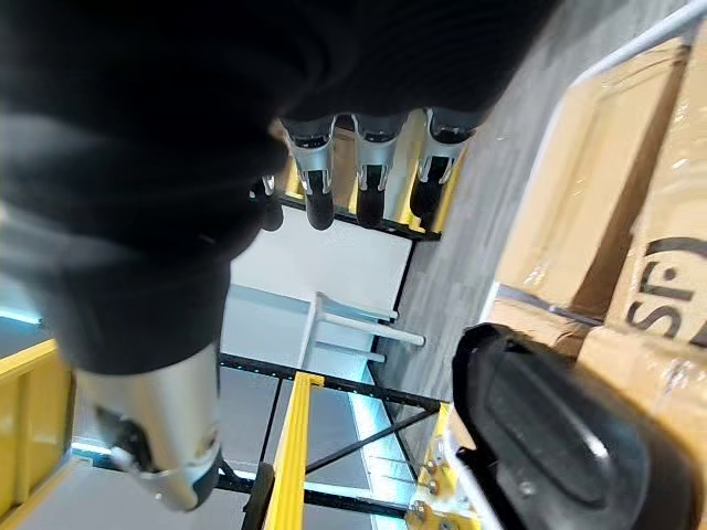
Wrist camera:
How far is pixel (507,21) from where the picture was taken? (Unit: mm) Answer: approx. 61 millimetres
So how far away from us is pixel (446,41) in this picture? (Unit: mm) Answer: approx. 62 millimetres
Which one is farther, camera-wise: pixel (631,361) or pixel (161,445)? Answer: pixel (631,361)
